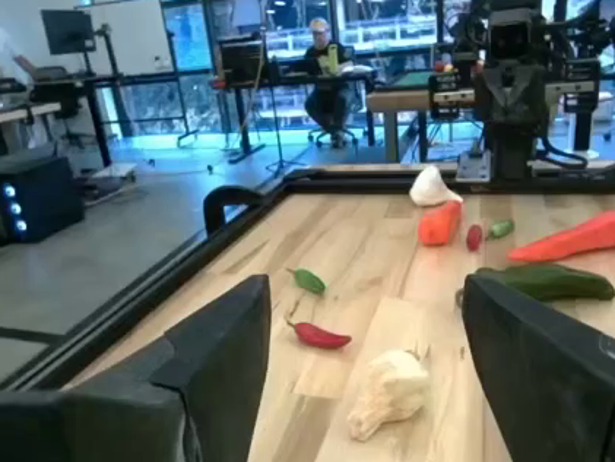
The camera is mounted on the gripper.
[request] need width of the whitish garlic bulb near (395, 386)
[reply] 5.5 centimeters
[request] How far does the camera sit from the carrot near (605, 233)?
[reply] 50.0 centimeters
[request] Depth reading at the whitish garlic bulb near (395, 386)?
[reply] 30.6 centimeters
